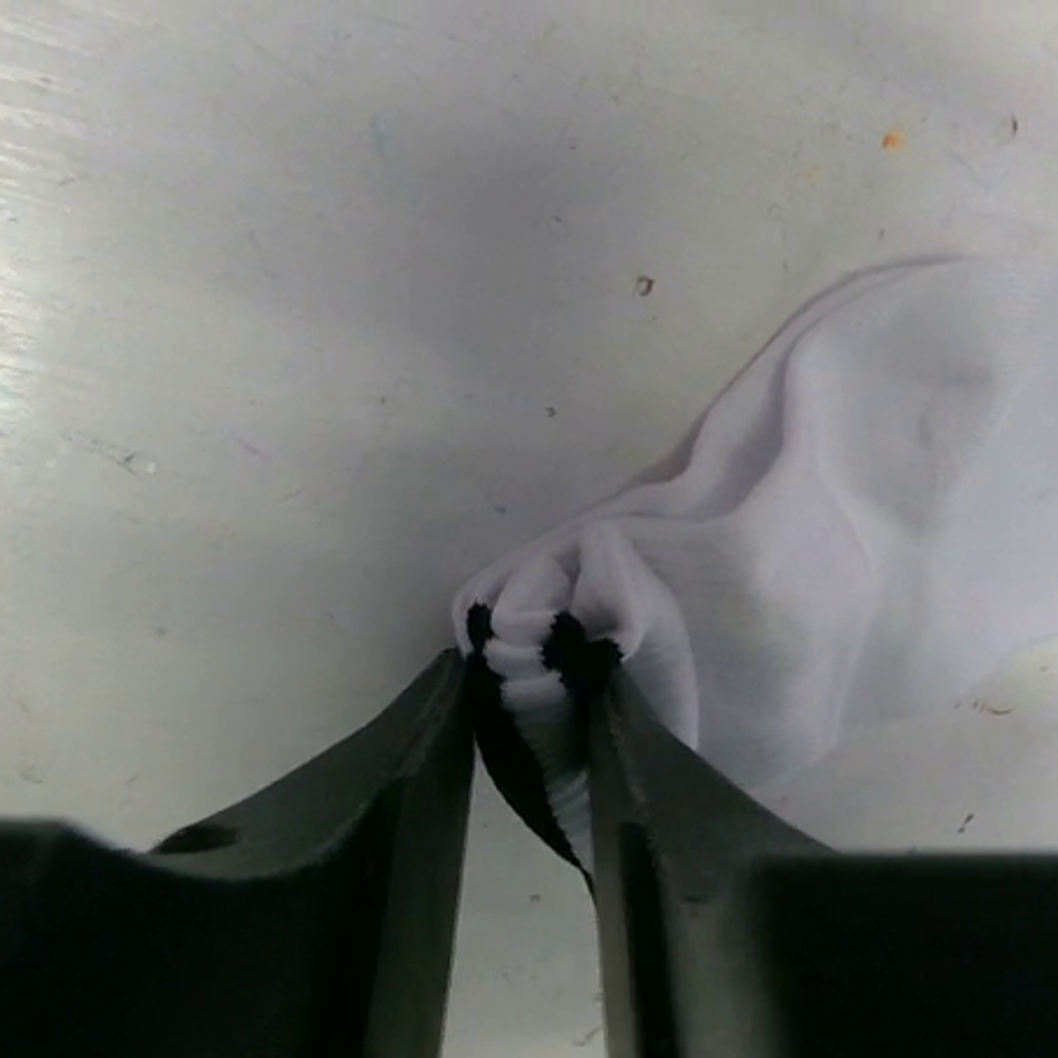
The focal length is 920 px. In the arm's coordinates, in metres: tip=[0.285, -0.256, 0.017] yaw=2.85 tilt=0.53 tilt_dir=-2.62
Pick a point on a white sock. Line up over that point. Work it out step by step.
White sock: at (977, 460)
Where the gripper would land: (531, 673)
Offset right in the picture ~ 0.091 m
Offset up in the picture ~ 0.022 m
Picture right, in the arm's axes = (cos(yaw), sin(yaw)) = (cos(2.85), sin(2.85)) = (-0.958, 0.287)
Picture up, in the arm's axes = (-sin(yaw), cos(yaw)) = (-0.287, -0.958)
Move = offset right * picture right + offset up * picture up = 0.091 * (-0.958, 0.287) + 0.022 * (-0.287, -0.958) = (-0.093, 0.005) m
New position = tip + move = (0.285, -0.256) + (-0.093, 0.005) = (0.192, -0.251) m
Length of the move = sqrt((-0.093)**2 + 0.005**2) = 0.093 m
Lined up to begin with (within 0.02 m)? 0.093 >= 0.02, so no
